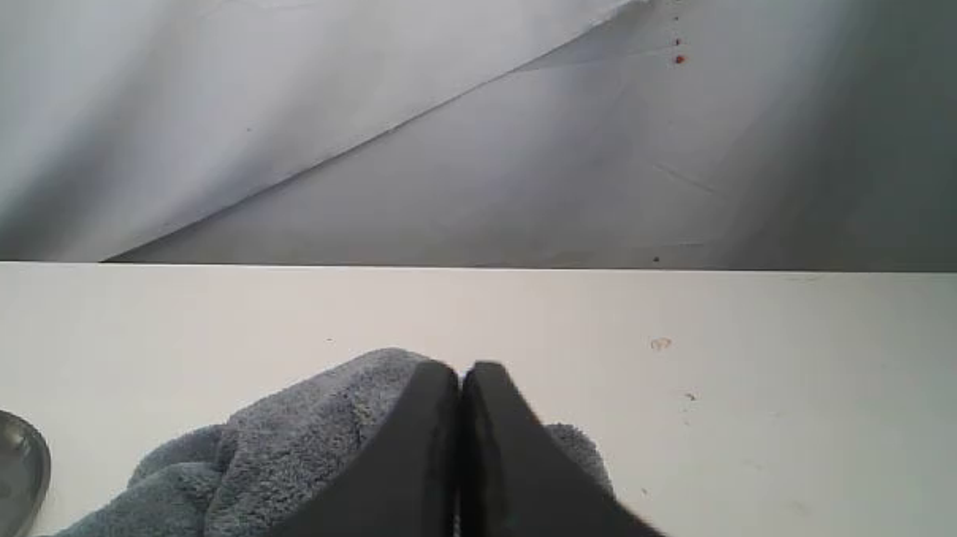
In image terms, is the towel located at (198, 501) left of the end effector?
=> Yes.
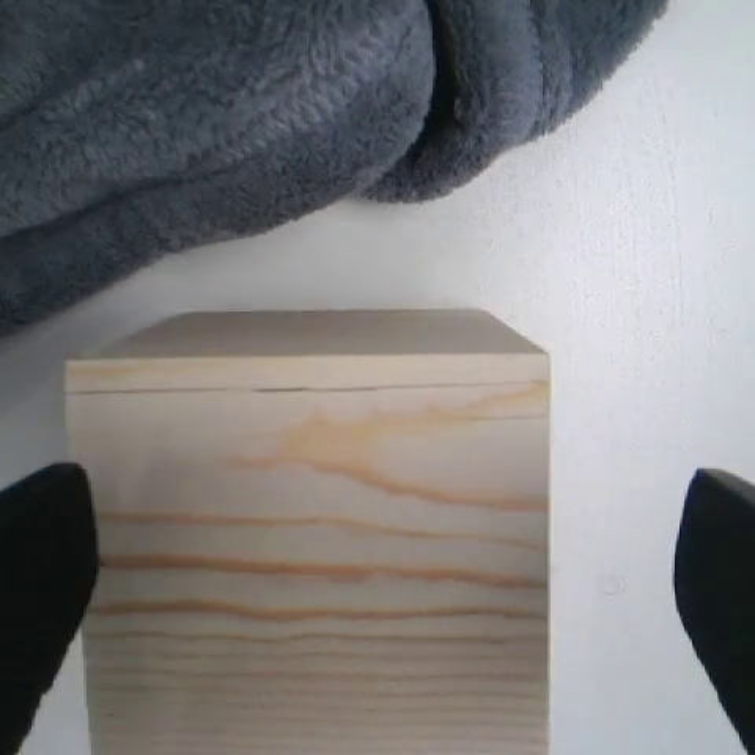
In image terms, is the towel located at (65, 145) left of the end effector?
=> Yes.
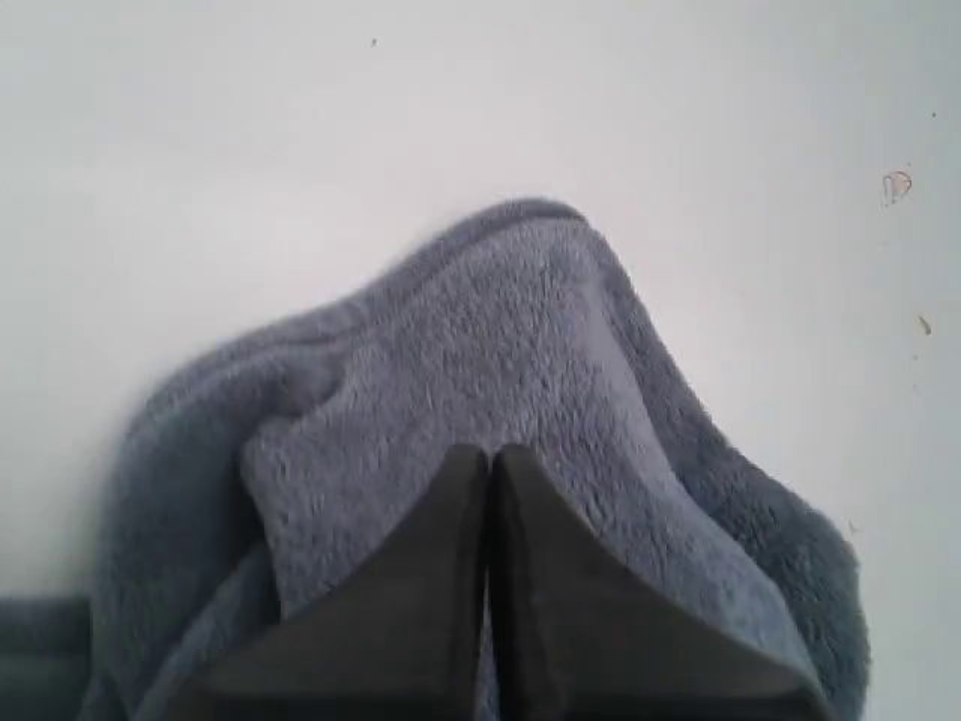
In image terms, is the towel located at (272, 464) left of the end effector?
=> Yes.
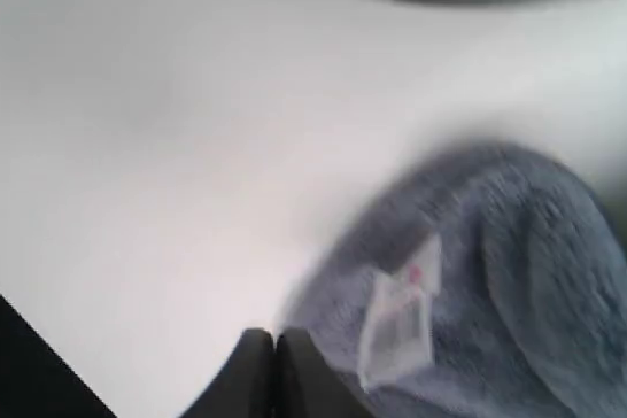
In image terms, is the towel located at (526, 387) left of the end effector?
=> No.
